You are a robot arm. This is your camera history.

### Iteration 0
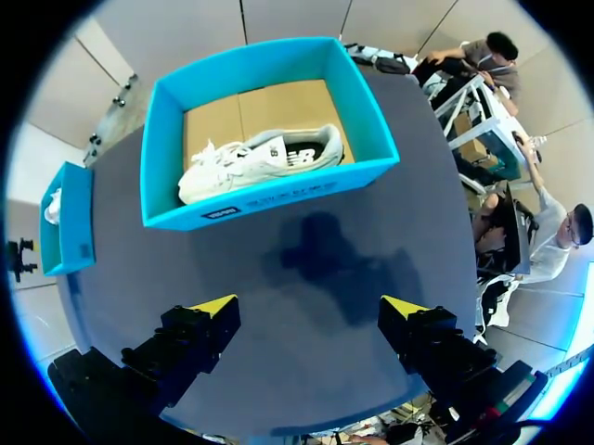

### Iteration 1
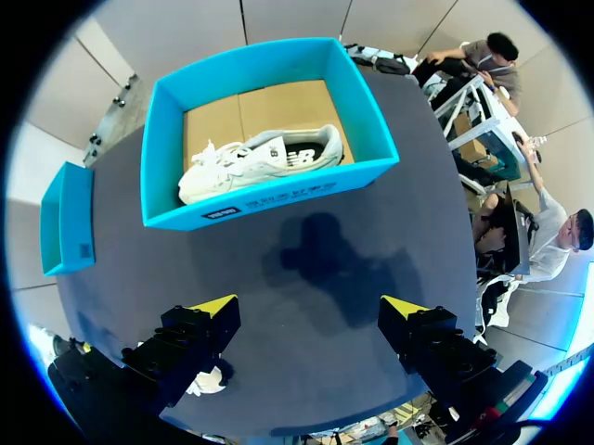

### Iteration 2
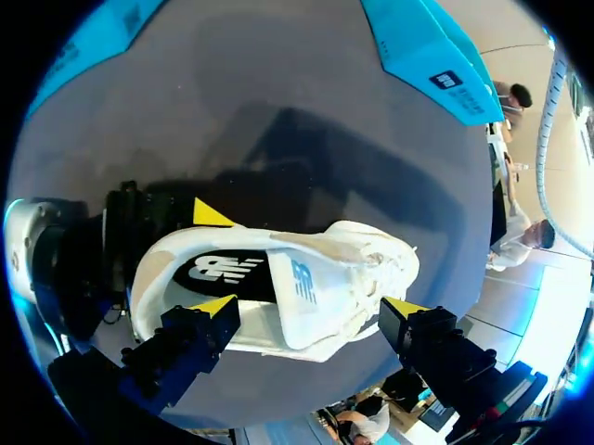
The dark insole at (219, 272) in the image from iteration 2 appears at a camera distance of 0.146m.
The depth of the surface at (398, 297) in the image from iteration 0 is 0.373m.
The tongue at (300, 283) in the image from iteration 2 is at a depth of 0.108m.
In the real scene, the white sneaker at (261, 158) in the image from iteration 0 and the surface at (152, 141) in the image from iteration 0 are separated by 0.205m, point to point.
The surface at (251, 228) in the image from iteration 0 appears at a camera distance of 0.353m.
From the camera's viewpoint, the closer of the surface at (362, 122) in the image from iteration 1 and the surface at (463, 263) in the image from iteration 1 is the surface at (362, 122) in the image from iteration 1.
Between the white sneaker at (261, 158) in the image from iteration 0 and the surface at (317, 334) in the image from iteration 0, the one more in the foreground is the white sneaker at (261, 158) in the image from iteration 0.
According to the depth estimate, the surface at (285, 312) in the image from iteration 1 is 0.351m from the camera.
